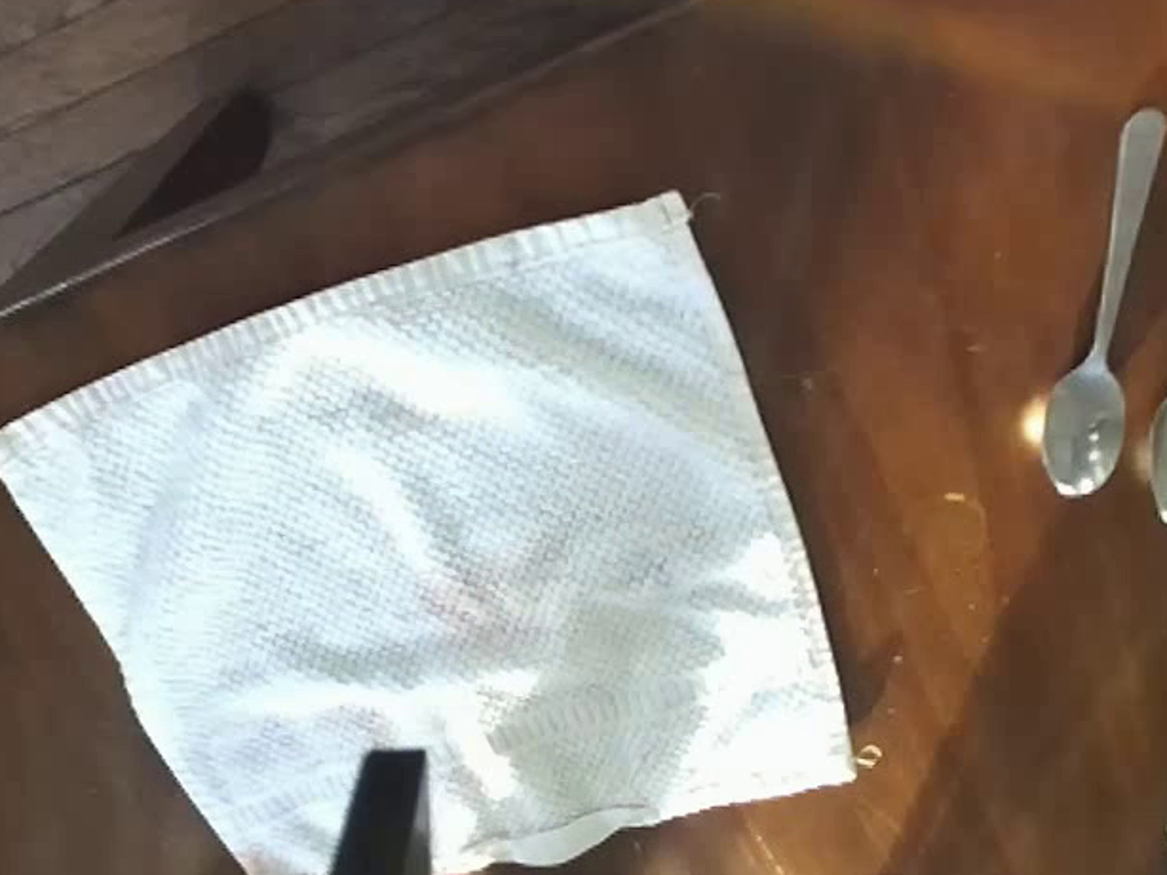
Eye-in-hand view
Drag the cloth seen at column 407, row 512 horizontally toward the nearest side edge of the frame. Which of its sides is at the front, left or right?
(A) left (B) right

A

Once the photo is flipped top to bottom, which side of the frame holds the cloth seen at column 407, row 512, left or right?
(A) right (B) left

B

